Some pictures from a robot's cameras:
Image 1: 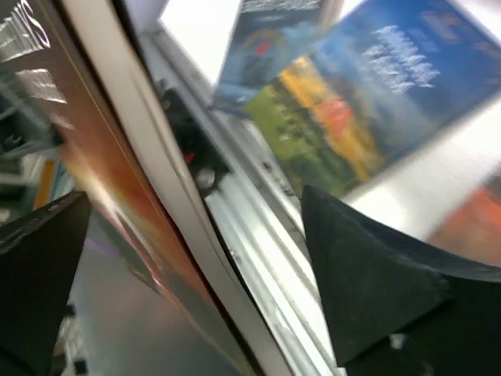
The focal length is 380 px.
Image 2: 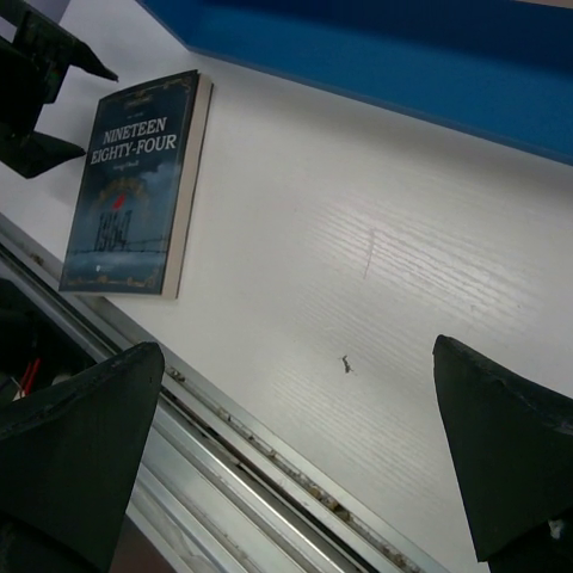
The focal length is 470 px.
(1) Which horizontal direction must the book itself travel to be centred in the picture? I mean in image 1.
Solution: Left
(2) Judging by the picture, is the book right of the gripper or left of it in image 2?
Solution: Left
